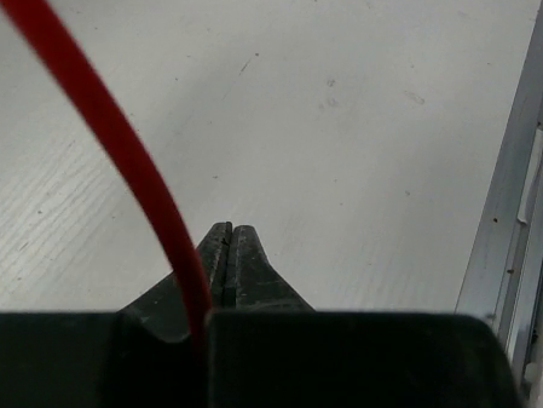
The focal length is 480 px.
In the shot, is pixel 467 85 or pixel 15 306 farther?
pixel 467 85

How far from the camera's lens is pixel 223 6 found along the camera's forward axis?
302mm

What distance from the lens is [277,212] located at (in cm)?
24.1

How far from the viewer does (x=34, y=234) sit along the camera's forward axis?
0.710 feet

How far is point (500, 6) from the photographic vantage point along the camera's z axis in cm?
34.3

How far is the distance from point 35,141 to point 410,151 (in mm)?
203

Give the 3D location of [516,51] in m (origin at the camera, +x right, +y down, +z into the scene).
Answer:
(0.167, -0.104, 0.323)

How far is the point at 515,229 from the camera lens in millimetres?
262

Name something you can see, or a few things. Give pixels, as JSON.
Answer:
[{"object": "red cable", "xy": [67, 69]}]

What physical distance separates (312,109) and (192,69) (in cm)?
7.4

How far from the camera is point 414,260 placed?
24.1 centimetres

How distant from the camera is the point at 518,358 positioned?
0.23 meters

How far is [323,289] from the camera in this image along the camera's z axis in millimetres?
227

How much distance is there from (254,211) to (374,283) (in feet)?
0.22

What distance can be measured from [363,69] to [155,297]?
9.55 inches

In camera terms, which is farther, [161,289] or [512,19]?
[512,19]

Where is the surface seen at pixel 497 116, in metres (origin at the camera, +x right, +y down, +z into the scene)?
(0.139, -0.054, 0.294)

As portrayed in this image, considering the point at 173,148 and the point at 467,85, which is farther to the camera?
the point at 467,85
